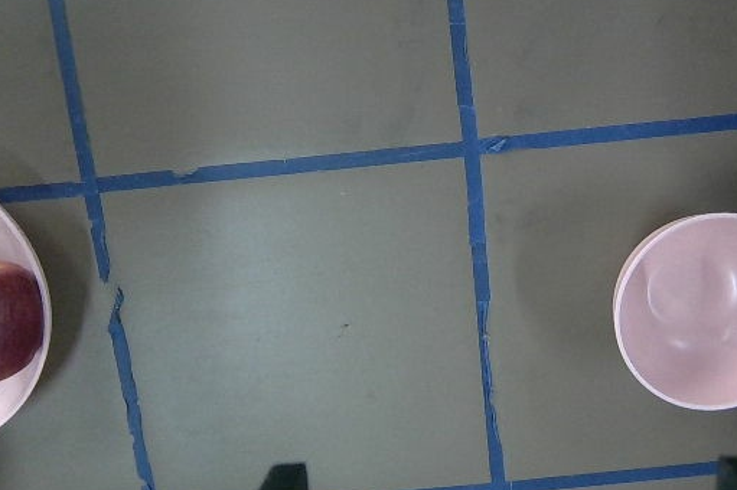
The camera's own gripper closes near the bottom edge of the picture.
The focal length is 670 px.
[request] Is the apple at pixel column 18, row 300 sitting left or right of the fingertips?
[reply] Left!
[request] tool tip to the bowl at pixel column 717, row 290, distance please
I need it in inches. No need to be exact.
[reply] Distance is 12in.
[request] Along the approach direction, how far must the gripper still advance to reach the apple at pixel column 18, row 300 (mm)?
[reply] Approx. 226mm.
